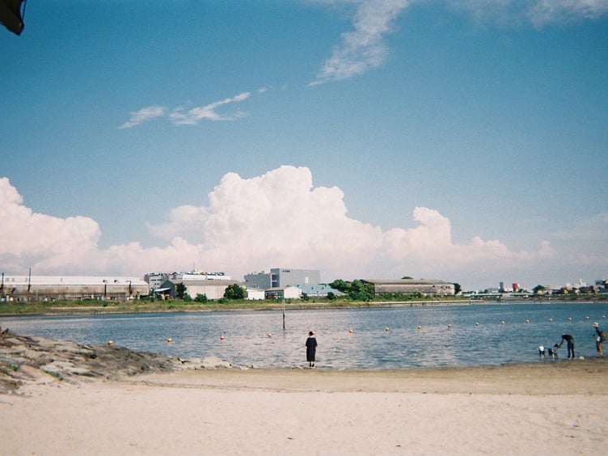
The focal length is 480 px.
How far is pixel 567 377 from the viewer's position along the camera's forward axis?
83.8 ft

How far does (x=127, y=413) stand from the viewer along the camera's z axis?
15.5 metres

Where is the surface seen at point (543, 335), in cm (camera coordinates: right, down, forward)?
(2872, 1288, 5769)

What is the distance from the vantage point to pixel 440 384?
78.0 ft

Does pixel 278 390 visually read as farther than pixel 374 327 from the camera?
No

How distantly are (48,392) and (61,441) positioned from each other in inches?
265

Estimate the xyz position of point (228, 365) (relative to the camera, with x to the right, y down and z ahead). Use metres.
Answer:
(-5.17, 9.41, 33.00)

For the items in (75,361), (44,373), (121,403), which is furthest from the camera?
(75,361)

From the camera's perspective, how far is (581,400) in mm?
17931

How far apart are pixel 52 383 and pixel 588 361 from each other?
3176cm

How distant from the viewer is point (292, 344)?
49306mm

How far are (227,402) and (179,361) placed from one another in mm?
15673

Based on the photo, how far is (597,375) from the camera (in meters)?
25.8

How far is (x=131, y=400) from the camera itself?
17.6 metres

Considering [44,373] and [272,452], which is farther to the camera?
[44,373]

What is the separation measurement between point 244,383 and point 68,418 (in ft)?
36.7

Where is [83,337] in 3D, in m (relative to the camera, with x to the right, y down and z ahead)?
(-29.56, 14.75, 64.73)

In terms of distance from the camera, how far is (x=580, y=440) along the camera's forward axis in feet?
41.9

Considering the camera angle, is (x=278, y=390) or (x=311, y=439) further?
(x=278, y=390)

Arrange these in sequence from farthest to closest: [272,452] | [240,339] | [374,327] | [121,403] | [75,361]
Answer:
[374,327]
[240,339]
[75,361]
[121,403]
[272,452]

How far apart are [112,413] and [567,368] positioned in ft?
85.5

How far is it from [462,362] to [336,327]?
4195 cm

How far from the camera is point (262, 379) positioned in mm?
26170
